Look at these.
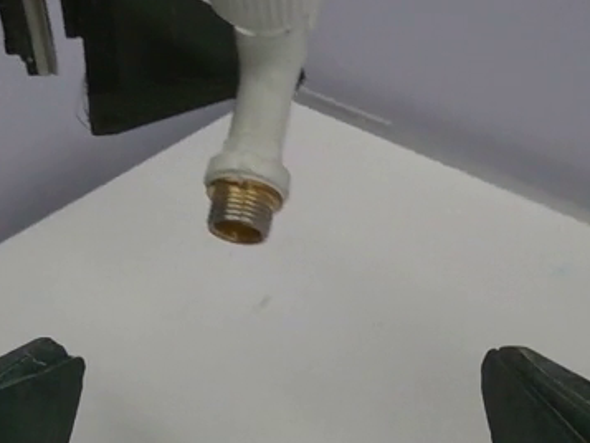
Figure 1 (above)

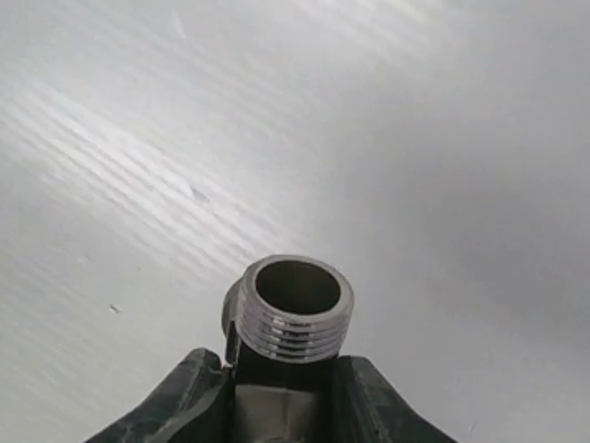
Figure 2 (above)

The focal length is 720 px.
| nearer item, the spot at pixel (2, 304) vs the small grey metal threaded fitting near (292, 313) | the small grey metal threaded fitting near (292, 313) |
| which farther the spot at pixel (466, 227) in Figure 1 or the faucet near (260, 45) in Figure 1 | the spot at pixel (466, 227) in Figure 1 |
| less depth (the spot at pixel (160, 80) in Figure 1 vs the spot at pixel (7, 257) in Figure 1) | the spot at pixel (160, 80) in Figure 1 |
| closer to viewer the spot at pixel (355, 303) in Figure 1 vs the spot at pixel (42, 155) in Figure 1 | the spot at pixel (355, 303) in Figure 1 |
